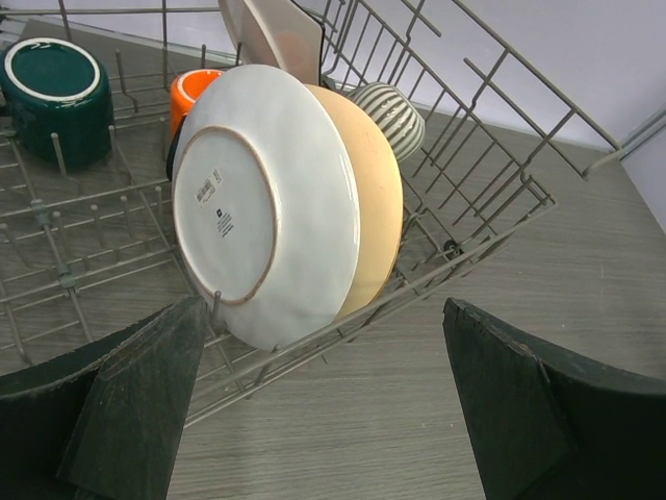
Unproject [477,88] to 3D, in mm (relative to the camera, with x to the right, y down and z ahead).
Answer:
(261, -299, 741)

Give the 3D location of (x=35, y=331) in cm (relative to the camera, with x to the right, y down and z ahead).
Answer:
(-25.0, 6.7, 33.9)

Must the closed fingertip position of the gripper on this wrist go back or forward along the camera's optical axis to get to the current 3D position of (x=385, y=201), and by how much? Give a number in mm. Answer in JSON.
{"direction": "forward", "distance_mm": 127}

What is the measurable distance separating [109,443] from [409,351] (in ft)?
1.324

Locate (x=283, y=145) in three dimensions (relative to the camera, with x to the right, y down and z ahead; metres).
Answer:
(-0.031, -0.066, 0.254)

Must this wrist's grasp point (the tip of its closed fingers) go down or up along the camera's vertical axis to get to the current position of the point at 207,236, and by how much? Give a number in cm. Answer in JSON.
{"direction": "up", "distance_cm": 3.0}

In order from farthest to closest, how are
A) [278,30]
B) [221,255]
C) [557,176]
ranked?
[557,176], [278,30], [221,255]

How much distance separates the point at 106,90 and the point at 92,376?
38.1 cm

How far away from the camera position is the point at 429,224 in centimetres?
57.4

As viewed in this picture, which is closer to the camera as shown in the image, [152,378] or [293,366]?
[152,378]

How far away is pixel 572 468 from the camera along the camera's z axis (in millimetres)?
71

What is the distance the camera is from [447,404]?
0.440m

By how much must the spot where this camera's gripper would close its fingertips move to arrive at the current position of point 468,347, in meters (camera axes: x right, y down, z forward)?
(0.043, 0.010, -0.029)

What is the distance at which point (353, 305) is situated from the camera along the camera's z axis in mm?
287

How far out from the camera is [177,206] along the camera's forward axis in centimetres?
33.2

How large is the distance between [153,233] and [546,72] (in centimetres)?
71.6

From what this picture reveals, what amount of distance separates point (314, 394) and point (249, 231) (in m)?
0.197

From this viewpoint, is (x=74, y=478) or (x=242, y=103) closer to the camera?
(x=74, y=478)

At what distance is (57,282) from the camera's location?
1.144 feet

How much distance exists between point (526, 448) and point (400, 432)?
350mm

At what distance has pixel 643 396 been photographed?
0.176 ft

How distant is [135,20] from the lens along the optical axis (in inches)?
22.52

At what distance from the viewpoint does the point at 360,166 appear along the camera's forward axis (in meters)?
0.270

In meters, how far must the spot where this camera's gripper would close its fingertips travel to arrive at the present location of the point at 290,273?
0.117

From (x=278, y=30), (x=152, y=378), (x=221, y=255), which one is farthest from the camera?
(x=278, y=30)

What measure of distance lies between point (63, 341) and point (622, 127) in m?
1.058

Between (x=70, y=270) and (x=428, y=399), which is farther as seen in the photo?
(x=428, y=399)
